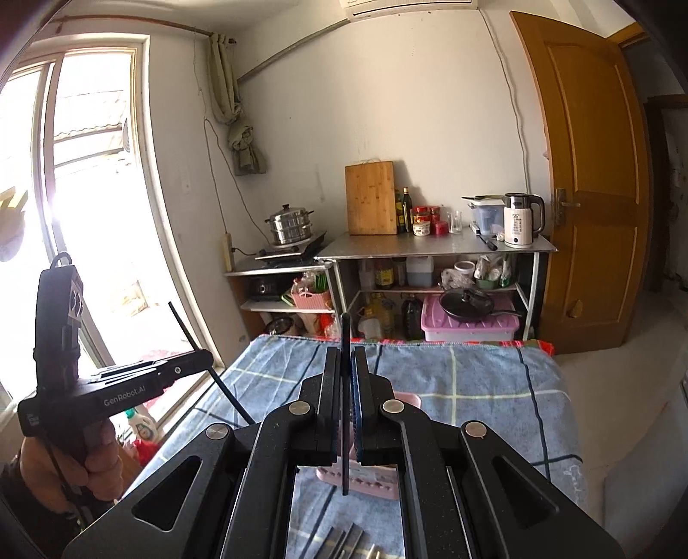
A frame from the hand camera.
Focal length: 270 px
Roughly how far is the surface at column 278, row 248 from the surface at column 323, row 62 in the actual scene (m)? 1.293 m
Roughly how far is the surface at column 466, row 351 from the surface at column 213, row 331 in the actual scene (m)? 1.463 m
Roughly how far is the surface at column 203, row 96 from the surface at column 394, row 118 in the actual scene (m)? 1.237 m
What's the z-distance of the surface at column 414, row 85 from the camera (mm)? 1184 mm
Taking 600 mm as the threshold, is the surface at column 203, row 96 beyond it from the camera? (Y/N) Y
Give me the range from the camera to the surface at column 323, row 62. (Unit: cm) 125.9 cm
